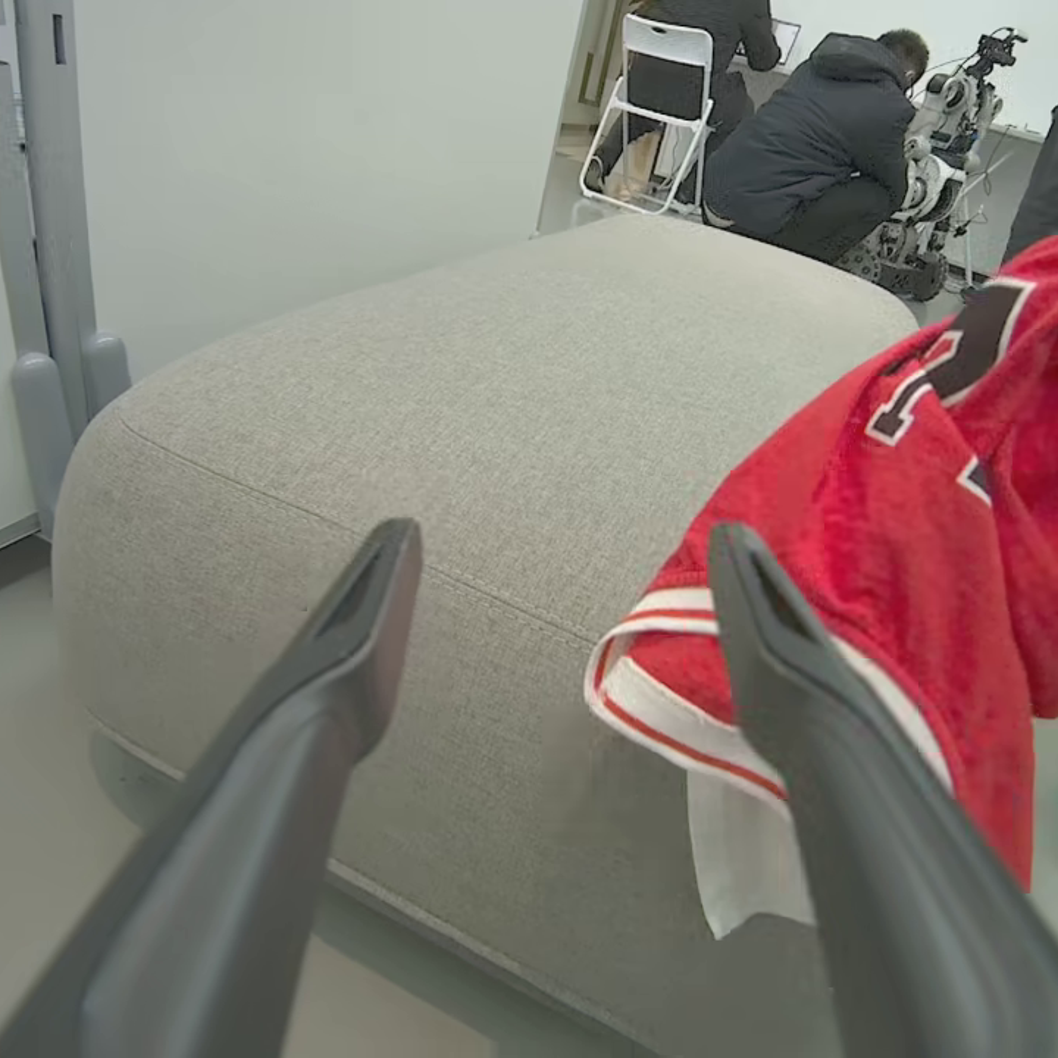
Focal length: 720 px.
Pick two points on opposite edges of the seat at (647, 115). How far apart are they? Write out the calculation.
Physical span ~ 41.7 cm
Opposite edges: (605, 106), (707, 128)
Span in pixels = sqrt((707 - 605)**2 + (128 - 106)**2) = 104 px
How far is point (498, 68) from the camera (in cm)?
106.0
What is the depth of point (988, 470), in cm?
21.5
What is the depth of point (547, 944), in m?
0.37
